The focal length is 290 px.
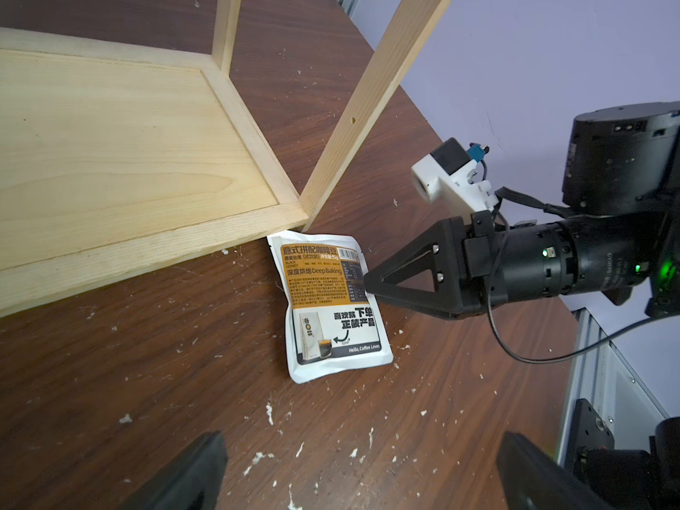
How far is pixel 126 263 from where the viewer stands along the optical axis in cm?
17.6

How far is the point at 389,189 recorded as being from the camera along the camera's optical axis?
1.209ft

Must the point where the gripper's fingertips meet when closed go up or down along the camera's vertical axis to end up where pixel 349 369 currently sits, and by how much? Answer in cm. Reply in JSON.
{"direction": "down", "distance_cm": 3.6}

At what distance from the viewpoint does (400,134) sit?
0.442 metres

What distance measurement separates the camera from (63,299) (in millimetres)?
175

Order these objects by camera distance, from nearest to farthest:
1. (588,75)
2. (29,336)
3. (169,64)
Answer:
(29,336) < (169,64) < (588,75)

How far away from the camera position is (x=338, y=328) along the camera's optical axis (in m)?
0.230

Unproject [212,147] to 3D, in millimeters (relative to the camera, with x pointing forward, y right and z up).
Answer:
(244, -103, 81)

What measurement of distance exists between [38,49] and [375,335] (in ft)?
1.005

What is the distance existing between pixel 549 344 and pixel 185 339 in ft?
1.517

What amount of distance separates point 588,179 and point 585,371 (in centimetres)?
36.6

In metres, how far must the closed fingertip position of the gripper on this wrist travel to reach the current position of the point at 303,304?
0.137

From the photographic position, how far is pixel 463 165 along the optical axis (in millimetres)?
239

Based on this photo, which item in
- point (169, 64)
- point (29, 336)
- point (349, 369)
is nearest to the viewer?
point (29, 336)

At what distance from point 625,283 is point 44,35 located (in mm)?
437

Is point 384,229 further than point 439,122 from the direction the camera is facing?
No

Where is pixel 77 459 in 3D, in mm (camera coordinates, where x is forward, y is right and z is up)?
(147, -133, -97)

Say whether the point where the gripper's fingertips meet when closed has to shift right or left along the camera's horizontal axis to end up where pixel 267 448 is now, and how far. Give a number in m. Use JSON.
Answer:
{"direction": "left", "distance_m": 0.053}

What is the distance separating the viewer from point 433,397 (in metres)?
0.263

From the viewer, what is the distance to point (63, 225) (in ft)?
0.568

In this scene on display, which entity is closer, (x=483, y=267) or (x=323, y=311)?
(x=483, y=267)

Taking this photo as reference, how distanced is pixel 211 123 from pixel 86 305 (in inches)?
6.22

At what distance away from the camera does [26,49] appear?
206 mm

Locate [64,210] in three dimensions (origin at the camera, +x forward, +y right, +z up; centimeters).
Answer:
(17.7, -16.0, 2.4)

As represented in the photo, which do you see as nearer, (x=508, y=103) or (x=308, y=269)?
(x=308, y=269)

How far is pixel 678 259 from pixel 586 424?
28.7cm

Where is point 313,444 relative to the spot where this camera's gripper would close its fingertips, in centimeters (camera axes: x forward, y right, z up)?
(10.7, -2.4, -7.2)
